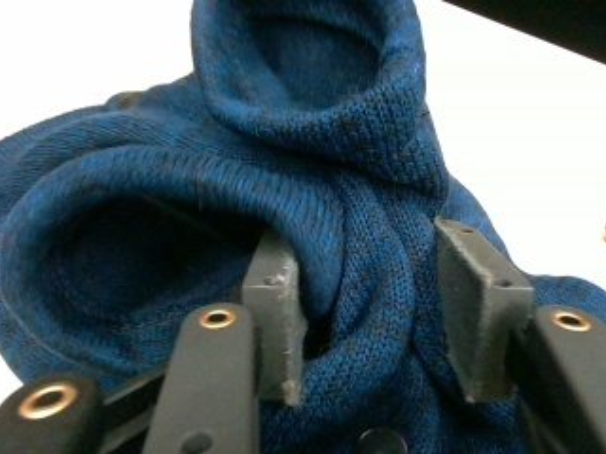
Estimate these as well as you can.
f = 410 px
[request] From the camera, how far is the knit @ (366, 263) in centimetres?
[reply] 9.8 centimetres
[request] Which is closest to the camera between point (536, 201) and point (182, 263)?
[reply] point (182, 263)
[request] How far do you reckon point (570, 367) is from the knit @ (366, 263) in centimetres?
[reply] 5.0 centimetres
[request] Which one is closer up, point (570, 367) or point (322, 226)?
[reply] point (570, 367)
